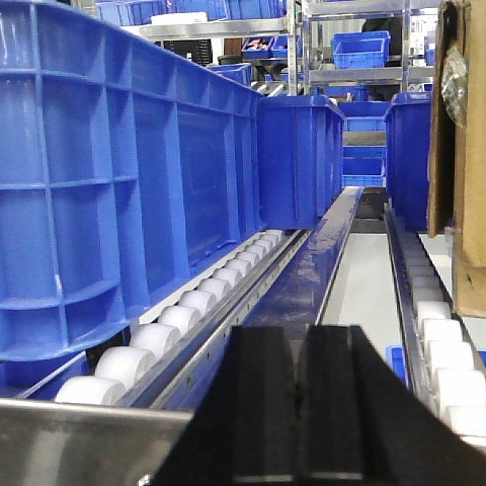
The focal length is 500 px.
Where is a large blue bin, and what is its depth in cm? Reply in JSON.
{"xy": [120, 187], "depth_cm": 28.5}
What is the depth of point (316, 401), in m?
0.08
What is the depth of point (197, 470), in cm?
6.7
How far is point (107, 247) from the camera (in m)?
0.28
